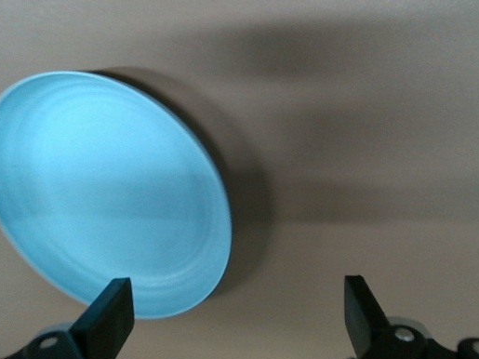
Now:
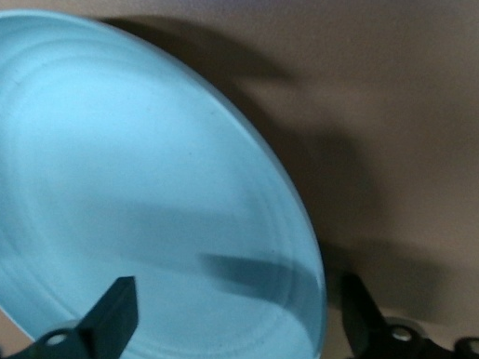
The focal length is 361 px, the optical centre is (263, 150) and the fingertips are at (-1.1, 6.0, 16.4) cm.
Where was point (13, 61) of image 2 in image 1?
[40, 100]
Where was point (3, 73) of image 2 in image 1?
[33, 108]
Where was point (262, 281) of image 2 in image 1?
[203, 215]
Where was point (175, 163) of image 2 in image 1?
[143, 151]
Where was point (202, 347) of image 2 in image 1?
[174, 272]
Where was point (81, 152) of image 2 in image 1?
[83, 152]
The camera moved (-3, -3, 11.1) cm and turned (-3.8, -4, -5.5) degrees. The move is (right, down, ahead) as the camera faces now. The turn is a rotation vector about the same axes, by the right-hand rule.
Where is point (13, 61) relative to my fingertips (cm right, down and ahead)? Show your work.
Match in image 1: (40, 100)
Lens distortion: small
With the camera's turn undone = (40, 100) rotated by (3.8, 4, 5.5) degrees = (77, 58)
Shift in x = 77 − 13 = 64 px
Pixels from centre = 77 − 263 = -186 px
Depth = (focal length × move right − pixels from centre × move ahead) ÷ shift = (361 × (-3) − (-186) × 11.1) ÷ 64 = (-1083 − (-2064.6)) ÷ 64 = 981.6 ÷ 64 = 15.3 cm
Right of the camera = (x − centre x) × depth ÷ focal length = (13 − 263) × 15.3 ÷ 361 = -10.6 cm
Down from the camera = (y − centre y) × depth ÷ focal length = (61 − 150) × 15.3 ÷ 361 = -3.8 cm
Offset = (right, down, depth) − fingertips = (-10.6, -3.8, 15.3) − (-1.1, 6.0, 16.4) = (-9.5, -9.8, -1.1) cm
Would closing now pinch that exact spot? no
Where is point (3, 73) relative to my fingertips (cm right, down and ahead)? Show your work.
Match in image 1: (33, 108)
Lens distortion: small
With the camera's turn undone = (33, 108) rotated by (3.8, 4, 5.5) degrees = (71, 66)
Shift in x = 71 − 3 = 68 px
Pixels from centre = 71 − 263 = -192 px
Depth = (focal length × move right − pixels from centre × move ahead) ÷ shift = (361 × (-3) − (-192) × 11.1) ÷ 68 = (-1083 − (-2131.2)) ÷ 68 = 1048.2 ÷ 68 = 15.4 cm
Right of the camera ≈ -11.3 cm
Down from the camera ≈ -3.3 cm
Offset = (right, down, depth) − fingertips = (-11.3, -3.3, 15.4) − (-1.1, 6.0, 16.4) = (-10.2, -9.3, -1.0) cm
Would closing now pinch that exact spot? no
